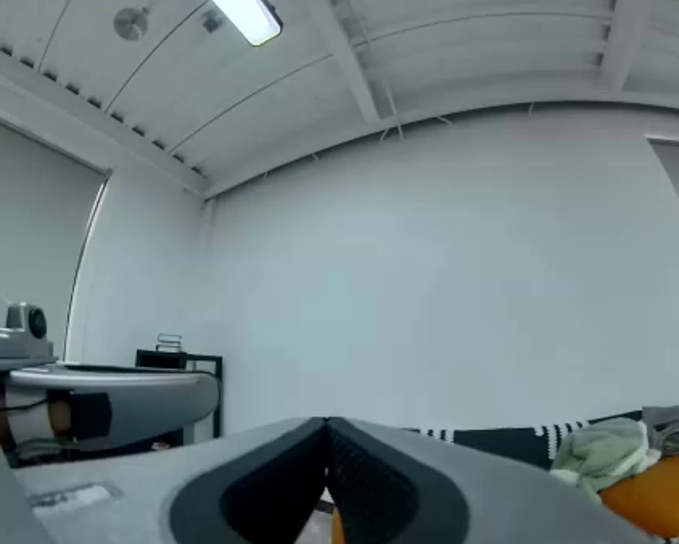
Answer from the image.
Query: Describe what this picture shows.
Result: A wide-angle view of a room with a large bare pale wall and a white ceiling, with grey and black gripper parts at the bottom, a white device at the left and a crumpled cloth at the lower right.
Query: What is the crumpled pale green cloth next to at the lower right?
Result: An orange object
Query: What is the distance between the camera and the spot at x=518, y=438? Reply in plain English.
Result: 0.86 m from the camera.
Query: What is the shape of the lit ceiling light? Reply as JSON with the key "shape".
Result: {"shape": "rectangular"}
